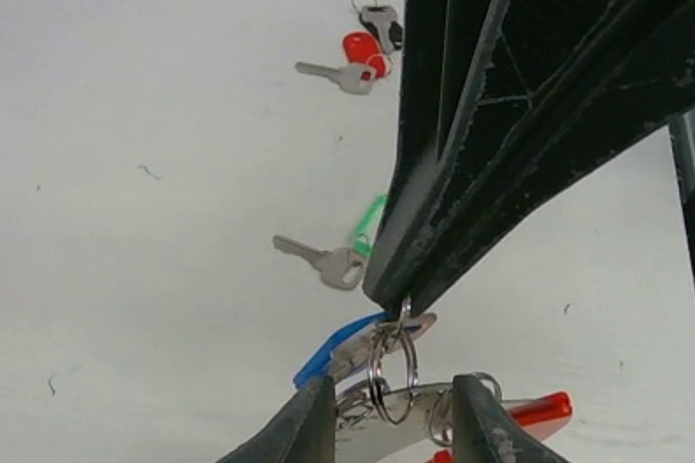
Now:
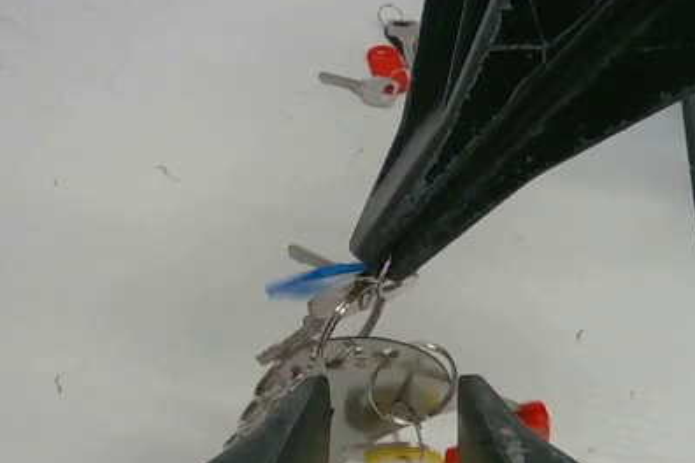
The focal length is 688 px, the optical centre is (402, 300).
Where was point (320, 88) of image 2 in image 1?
[297, 78]
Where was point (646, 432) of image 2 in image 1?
[637, 401]
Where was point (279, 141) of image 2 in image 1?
[259, 133]
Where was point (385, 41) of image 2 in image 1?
[360, 27]
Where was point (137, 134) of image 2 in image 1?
[117, 134]
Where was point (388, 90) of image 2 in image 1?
[365, 76]
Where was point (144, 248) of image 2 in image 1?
[130, 247]
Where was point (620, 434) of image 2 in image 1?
[611, 404]
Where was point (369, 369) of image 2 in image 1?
moved
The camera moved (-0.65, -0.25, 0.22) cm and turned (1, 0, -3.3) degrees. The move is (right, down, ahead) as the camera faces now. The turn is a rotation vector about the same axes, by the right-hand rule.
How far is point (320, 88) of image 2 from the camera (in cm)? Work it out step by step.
Same point in image 1: (297, 78)
Lens distortion: small
Without the rotation = (297, 78) rotated by (-1, 0, 3.3) degrees = (310, 86)
Shift in x = 310 - 320 = -10 px
Pixels from centre = 310 - 402 = -92 px
Depth = (focal length * move right - pixels from centre * move ahead) / shift = (688 * (-0.65) - (-92) * 0.22) / (-10) = (-447.2 - (-20.24)) / (-10) = -426.96 / (-10) = 42.7 cm
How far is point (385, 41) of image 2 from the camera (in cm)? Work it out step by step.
Same point in image 1: (360, 27)
Lens distortion: small
Without the rotation = (360, 27) rotated by (-1, 0, 3.3) degrees = (376, 39)
Shift in x = 376 - 385 = -9 px, too small to triangulate
Depth by eye ~ 47.3 cm
